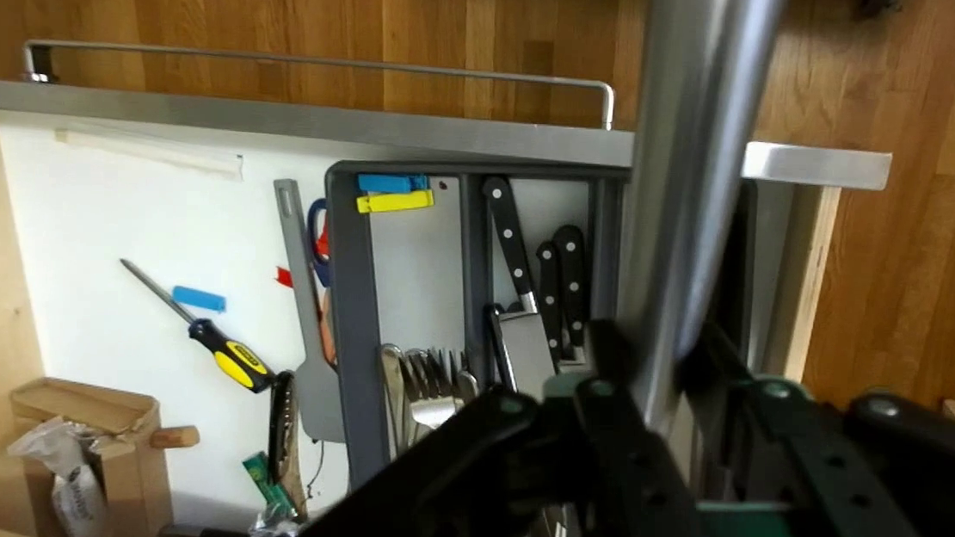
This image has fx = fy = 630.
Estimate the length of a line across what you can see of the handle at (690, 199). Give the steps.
Physical size: about 2.3 cm
Edge pixels: (630, 184), (734, 210)
Size in pixels = sqrt((734 - 630)^2 + (210 - 184)^2) = 107 px
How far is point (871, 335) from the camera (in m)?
1.211
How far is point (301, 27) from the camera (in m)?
1.202
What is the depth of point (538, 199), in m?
0.518
